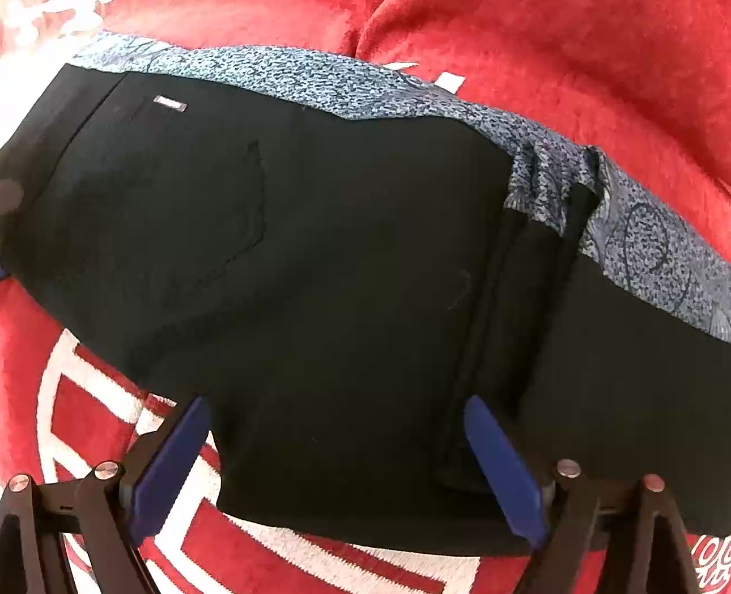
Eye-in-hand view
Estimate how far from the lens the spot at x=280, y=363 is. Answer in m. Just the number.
0.130
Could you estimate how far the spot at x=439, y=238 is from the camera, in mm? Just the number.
139
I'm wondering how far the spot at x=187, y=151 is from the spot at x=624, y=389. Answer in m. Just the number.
0.240
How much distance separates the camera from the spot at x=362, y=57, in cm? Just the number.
21.5
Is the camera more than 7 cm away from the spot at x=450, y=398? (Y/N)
Y.
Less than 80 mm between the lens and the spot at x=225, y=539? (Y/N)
N.
